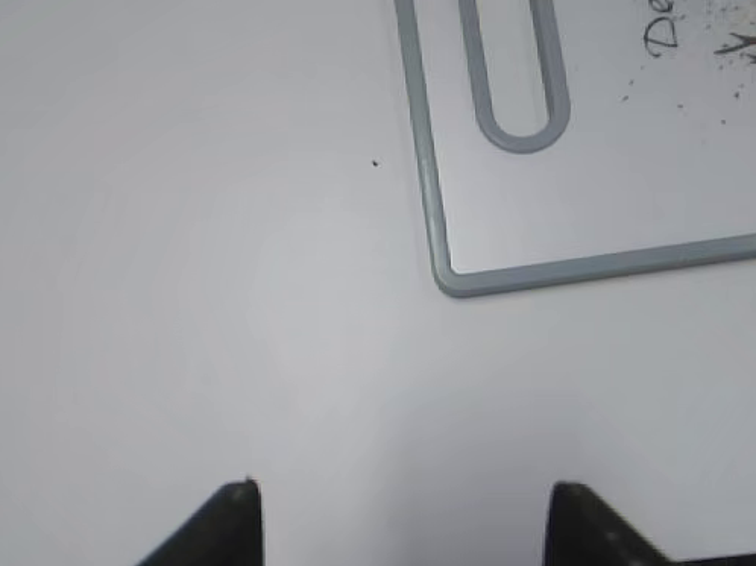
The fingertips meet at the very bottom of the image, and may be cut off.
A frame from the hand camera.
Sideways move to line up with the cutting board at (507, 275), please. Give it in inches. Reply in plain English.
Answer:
The left/right displacement of the cutting board at (507, 275) relative to the tool tip is 1.8 inches to the right.
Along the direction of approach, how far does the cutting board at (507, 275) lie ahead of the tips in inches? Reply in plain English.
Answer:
Counting only the direction the gripper points, the cutting board at (507, 275) is ahead of the jaw tips by 8.0 inches.
